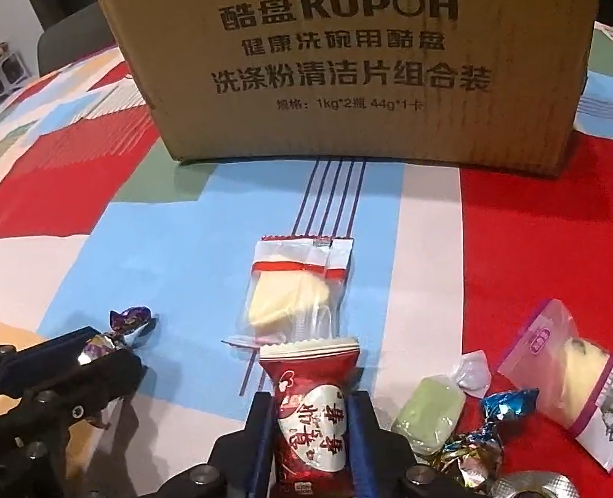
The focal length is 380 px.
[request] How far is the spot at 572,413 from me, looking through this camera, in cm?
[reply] ~9.6cm
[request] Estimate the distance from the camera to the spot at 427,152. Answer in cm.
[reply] ~18.9cm
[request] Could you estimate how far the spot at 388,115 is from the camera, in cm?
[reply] ~17.7cm
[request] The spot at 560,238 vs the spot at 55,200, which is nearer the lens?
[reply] the spot at 560,238
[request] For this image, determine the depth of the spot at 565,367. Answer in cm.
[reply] ~10.6cm
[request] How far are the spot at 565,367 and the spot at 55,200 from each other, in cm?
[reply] ~34.4cm
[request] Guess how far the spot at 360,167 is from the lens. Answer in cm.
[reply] ~20.3cm
